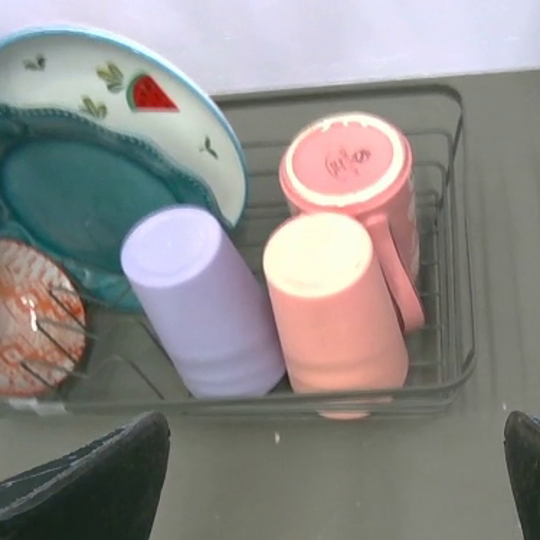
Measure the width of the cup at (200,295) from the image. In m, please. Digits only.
0.070
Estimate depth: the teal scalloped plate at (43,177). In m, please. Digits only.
0.380
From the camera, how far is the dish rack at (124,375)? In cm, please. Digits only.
46.6
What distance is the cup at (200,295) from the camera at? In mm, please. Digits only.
321
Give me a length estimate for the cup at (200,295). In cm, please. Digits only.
14.1
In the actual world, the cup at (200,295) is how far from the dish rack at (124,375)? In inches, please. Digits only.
7.3
